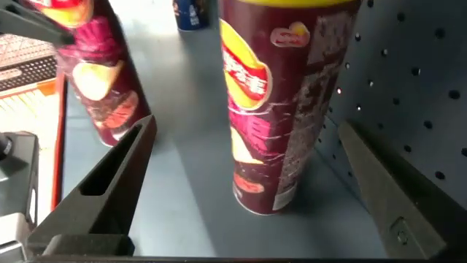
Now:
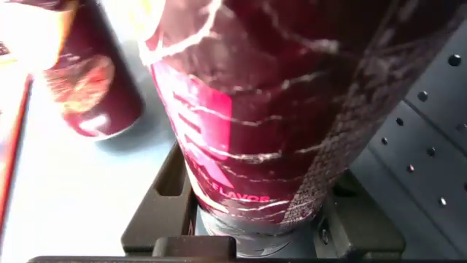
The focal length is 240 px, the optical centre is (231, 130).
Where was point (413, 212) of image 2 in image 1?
[341, 187]
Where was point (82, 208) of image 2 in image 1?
hidden
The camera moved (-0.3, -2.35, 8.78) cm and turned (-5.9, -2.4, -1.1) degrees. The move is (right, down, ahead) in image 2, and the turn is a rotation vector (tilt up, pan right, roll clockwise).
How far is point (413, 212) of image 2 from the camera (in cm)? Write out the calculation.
In image 1: (341, 187)
Lens distortion: small
Without the rotation = (341, 187) rotated by (5.9, 2.4, 1.1) degrees = (350, 164)
Shift in x = 350 − 413 = -63 px
Pixels from centre = 350 − 231 = 119 px
Depth = (focal length × move right − pixels from centre × move ahead) / shift = (240 × (-0.3) − 119 × 8.78) / (-63) = (-72 − 1044.82) / (-63) = -1116.82 / (-63) = 17.7 cm
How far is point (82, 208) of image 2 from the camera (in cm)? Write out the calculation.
In image 1: hidden, so can't triangulate
Depth ≈ 20.3 cm
